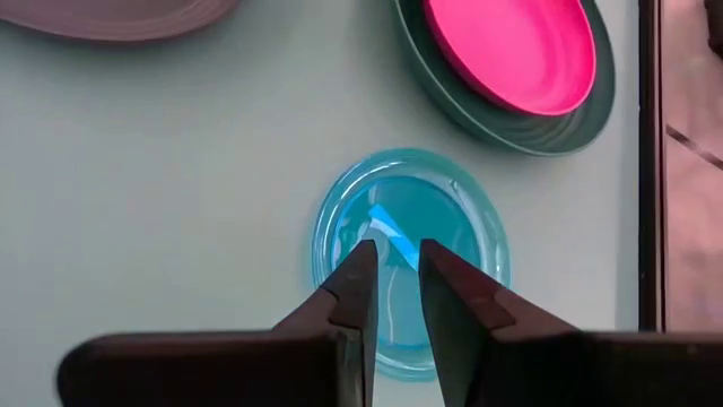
Judging from the image, how far is the spot at [99, 357] from the spot at [182, 287]?
1. 7.4 inches
2. 1.6 inches
3. 0.7 inches
4. 3.4 inches
-> 1.
How far is the spot at [99, 357] from me, looking through this camera?
1. 1.4 inches
2. 0.3 inches
3. 0.7 inches
-> 1.
If I'm looking through this camera, how far away is the spot at [294, 133]?
1. 5.2 inches
2. 10.0 inches
3. 19.3 inches
4. 2.7 inches
-> 2.
What depth does the camera see the spot at [182, 287] at?
1. 3.9 inches
2. 8.1 inches
-> 2.
farther from camera: the spot at [53, 50] or the spot at [255, 31]?
1. the spot at [53, 50]
2. the spot at [255, 31]
-> 2.
Q: distance between the spot at [53, 50] and the spot at [294, 133]?
1. 12.1 inches
2. 5.6 inches
3. 57.0 inches
4. 26.3 inches
-> 2.
